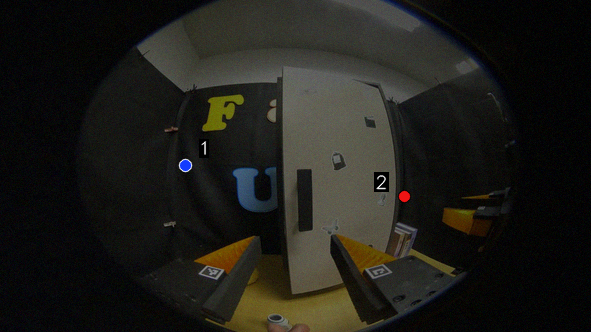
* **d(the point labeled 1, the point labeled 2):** 168 centimetres.
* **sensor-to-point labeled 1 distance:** 80 centimetres.
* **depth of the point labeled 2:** 96 centimetres.
